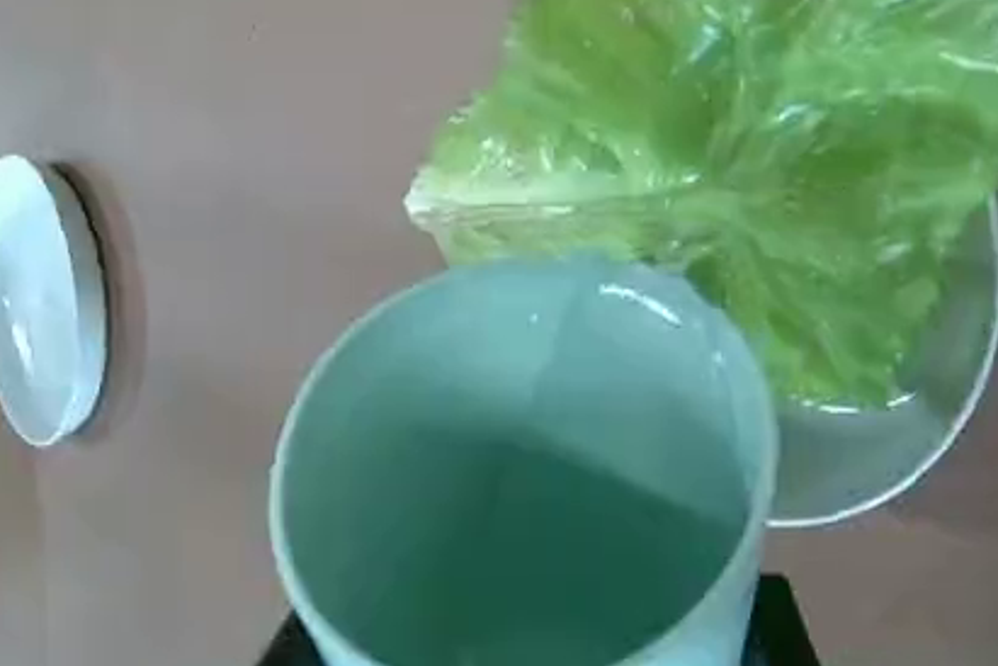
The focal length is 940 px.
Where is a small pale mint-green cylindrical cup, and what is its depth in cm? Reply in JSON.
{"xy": [525, 463], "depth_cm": 16.1}
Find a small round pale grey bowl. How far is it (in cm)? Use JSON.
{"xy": [851, 463], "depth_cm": 20.9}
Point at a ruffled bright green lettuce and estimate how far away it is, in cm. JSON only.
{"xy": [768, 100], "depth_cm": 19.7}
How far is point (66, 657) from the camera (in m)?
0.658
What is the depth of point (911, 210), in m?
0.180
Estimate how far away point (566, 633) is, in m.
0.175
